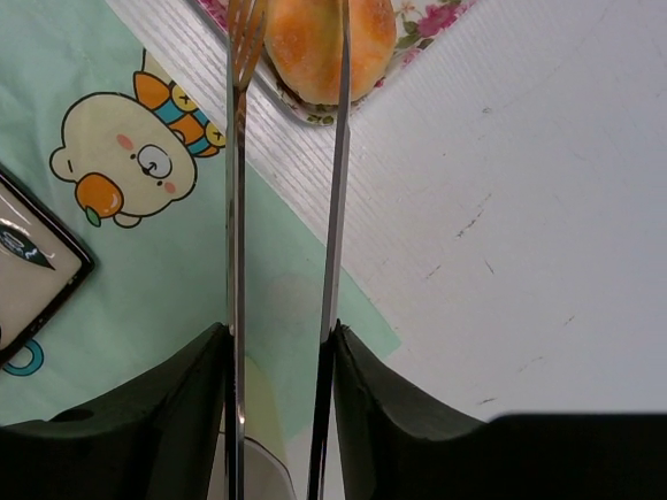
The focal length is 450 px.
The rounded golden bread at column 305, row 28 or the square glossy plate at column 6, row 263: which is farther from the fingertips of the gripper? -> The square glossy plate.
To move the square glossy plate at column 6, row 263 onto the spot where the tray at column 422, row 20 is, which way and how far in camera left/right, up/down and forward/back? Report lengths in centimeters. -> Right 22 centimetres, up 13 centimetres, forward 1 centimetre.
